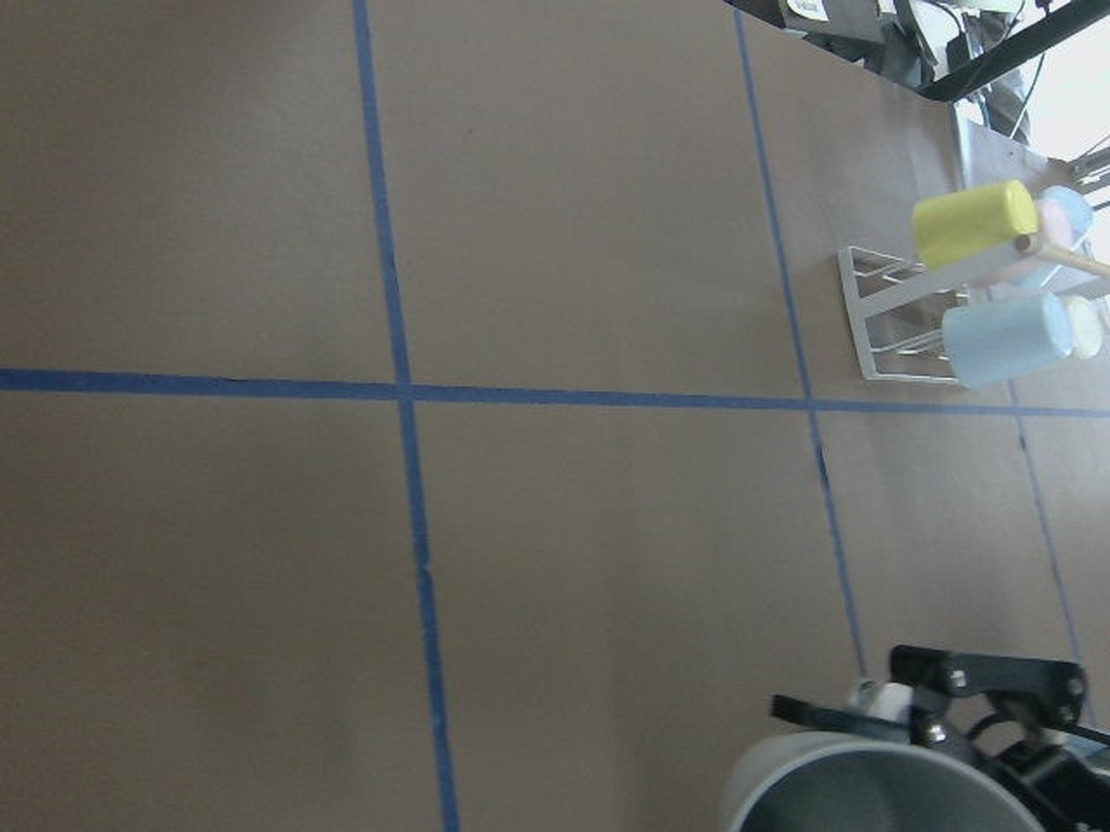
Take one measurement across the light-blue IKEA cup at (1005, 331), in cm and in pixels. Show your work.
Physical size ≈ 6.9 cm
Opposite edges: (998, 302), (1017, 377)
Size in the image = sqrt((1017 - 998)^2 + (377 - 302)^2) = 77 px
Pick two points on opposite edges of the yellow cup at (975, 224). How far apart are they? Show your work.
Physical size ≈ 5.5 cm
Opposite edges: (964, 190), (983, 248)
Size in the image = sqrt((983 - 964)^2 + (248 - 190)^2) = 61 px
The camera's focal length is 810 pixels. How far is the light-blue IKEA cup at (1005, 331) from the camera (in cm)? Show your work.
Depth = focal length * physical size / size in the image = 810 * 6.9 / 77 = 72.6 cm
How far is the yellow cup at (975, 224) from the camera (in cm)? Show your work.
Depth = focal length * physical size / size in the image = 810 * 5.5 / 61 = 73.0 cm
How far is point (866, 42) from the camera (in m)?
1.032
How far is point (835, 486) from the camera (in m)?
0.712
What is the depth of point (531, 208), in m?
0.572
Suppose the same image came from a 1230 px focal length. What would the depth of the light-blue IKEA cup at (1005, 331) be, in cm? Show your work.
Depth = focal length * physical size / size in the image = 1230 * 6.9 / 77 = 110.2 cm
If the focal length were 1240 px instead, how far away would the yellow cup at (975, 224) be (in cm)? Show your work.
Depth = focal length * physical size / size in the image = 1240 * 5.5 / 61 = 111.8 cm
